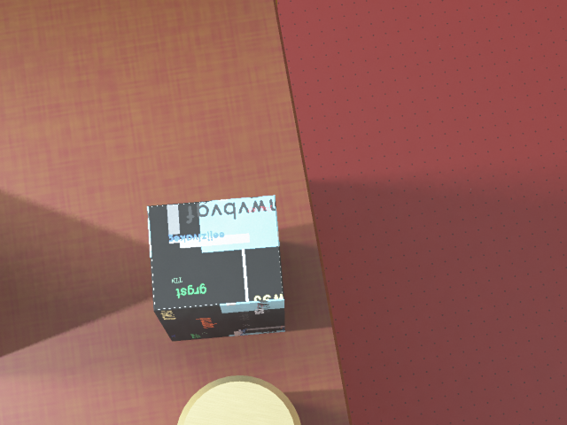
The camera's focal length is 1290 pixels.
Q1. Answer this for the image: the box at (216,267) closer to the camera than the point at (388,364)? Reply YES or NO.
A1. YES

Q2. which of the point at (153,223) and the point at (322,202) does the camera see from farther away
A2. the point at (322,202)

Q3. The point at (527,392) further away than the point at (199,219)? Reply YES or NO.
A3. YES

